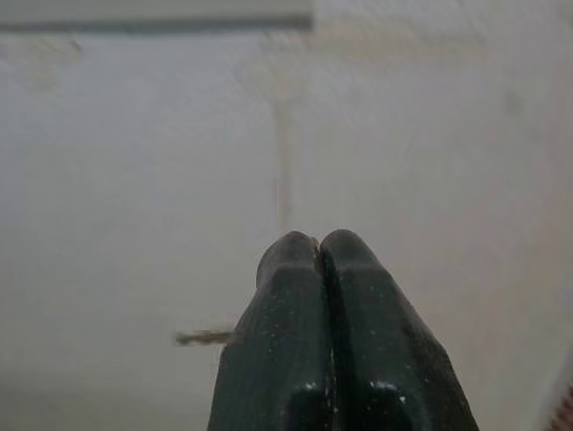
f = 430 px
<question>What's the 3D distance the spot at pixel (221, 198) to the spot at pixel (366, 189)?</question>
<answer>0.149m.</answer>
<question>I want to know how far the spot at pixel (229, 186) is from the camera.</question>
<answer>0.434m.</answer>
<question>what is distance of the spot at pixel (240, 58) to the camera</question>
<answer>0.365m.</answer>
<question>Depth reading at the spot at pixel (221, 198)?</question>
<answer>0.442m.</answer>
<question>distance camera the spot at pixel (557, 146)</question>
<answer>0.365m.</answer>
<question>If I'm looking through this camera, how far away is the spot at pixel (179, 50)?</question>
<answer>0.370m.</answer>
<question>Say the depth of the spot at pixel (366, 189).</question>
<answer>0.410m.</answer>
